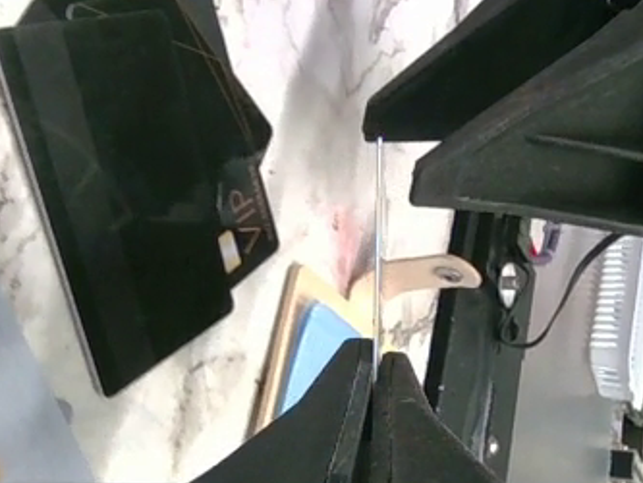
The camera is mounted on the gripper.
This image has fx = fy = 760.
[request] distance camera the point at (217,120)
(A) 823 millimeters
(B) 223 millimeters
(C) 429 millimeters
(D) 116 millimeters
[reply] B
[request] Of the two, the point at (282,155) and the point at (246,454), which is closest to the camera?
(A) the point at (282,155)
(B) the point at (246,454)
[reply] B
[request] Depth reading at the point at (427,259)?
(A) 134 millimeters
(B) 278 millimeters
[reply] B
[request] Tell me how far it is between the point at (427,259) and the point at (387,404).
(A) 84 millimeters
(B) 121 millimeters
(C) 252 millimeters
(D) 175 millimeters
[reply] D
[request] What's the z-distance of the point at (387,404) from the camera?
(A) 107 millimeters
(B) 64 millimeters
(C) 23 millimeters
(D) 38 millimeters
[reply] A
[request] So how far is the point at (246,454) from the point at (174,420)?
(A) 64 millimeters
(B) 122 millimeters
(C) 33 millimeters
(D) 17 millimeters
[reply] B
[request] Give me the depth of the point at (91,397).
(A) 182 millimeters
(B) 257 millimeters
[reply] A
[request] What depth would a depth sensor at the camera report for the point at (174,420)?
(A) 207 millimeters
(B) 379 millimeters
[reply] A
